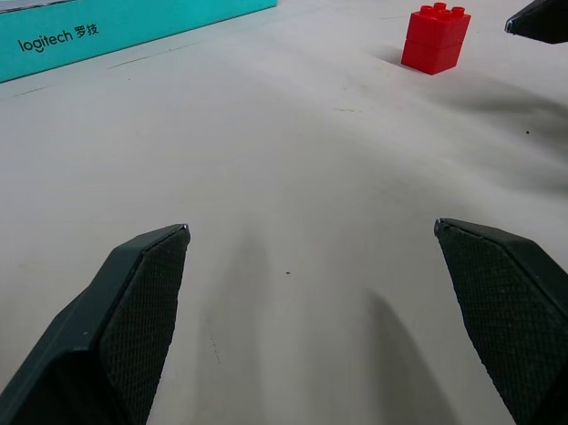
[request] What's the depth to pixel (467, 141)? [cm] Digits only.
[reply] 19.9
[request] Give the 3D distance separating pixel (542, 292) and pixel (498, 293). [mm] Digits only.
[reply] 12
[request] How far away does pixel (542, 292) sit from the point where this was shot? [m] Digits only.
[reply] 0.062
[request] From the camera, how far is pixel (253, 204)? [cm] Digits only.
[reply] 16.3
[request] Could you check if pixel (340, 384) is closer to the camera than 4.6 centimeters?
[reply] No
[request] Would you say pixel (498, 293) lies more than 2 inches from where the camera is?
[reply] Yes
